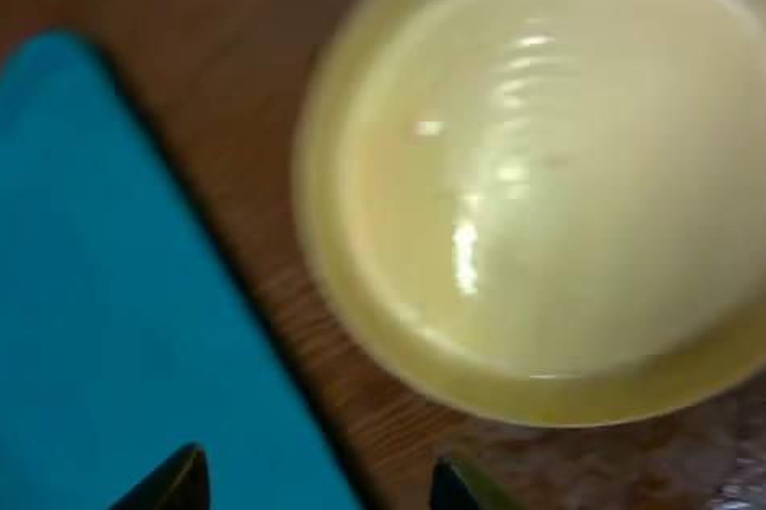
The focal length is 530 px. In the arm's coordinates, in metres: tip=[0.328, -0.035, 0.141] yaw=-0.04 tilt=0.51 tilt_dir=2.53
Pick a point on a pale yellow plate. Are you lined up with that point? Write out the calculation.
Pale yellow plate: pixel (598, 399)
Spot straight below the gripper: (464, 314)
Error right in the image: about 0.052 m
Error up in the image: about -0.027 m
Image right, in the arm's axes = (cos(yaw), sin(yaw)) = (cos(-0.04), sin(-0.04)) = (0.999, -0.040)
Image up, in the arm's axes = (-sin(yaw), cos(yaw)) = (0.040, 0.999)
Move = error right * image right + error up * image up = 0.052 * (0.999, -0.040) + (-0.027) * (0.040, 0.999) = (0.051, -0.029) m
New position = tip + move = (0.328, -0.035) + (0.051, -0.029) = (0.379, -0.064) m
Distance to move = sqrt(0.051^2 + (-0.029)^2) = 0.059 m
Lined up (within 0.02 m)? 0.059 >= 0.02, so no
